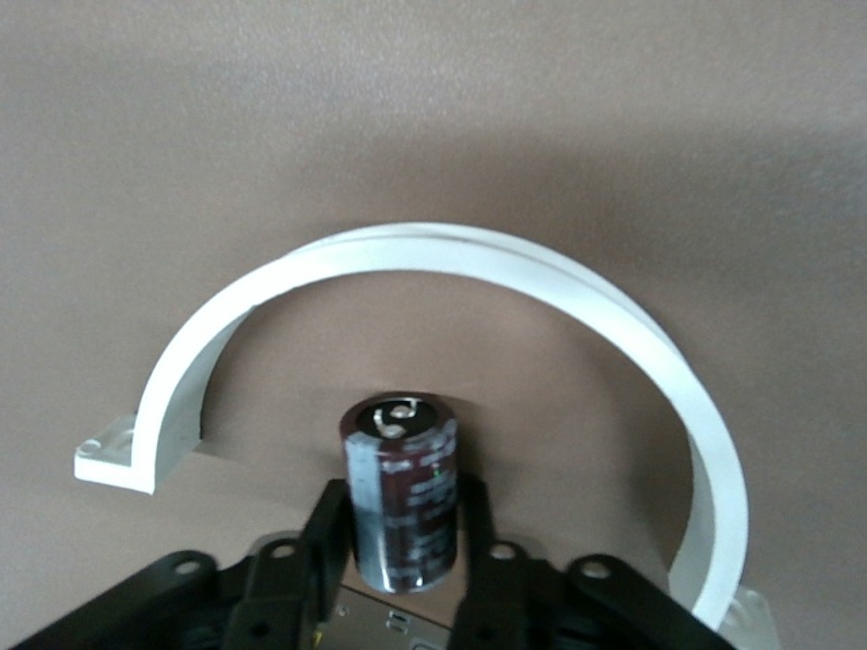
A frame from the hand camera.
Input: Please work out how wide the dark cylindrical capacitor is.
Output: 28 millimeters
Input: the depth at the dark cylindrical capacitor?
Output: 128 millimeters
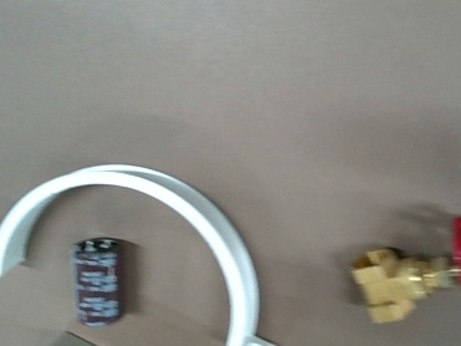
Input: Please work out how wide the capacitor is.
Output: 27 millimeters
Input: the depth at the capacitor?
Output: 280 millimeters
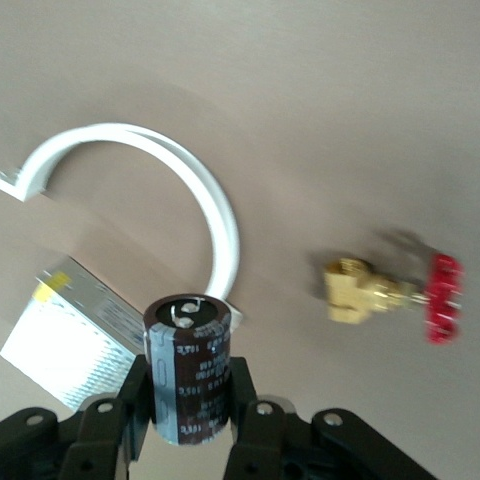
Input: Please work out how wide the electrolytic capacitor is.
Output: 27 millimeters
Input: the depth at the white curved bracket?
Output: 231 millimeters
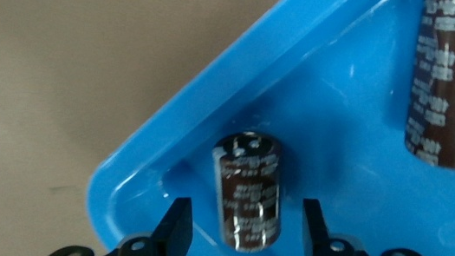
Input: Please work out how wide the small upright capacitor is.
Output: 26 millimeters
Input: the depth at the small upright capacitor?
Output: 135 millimeters
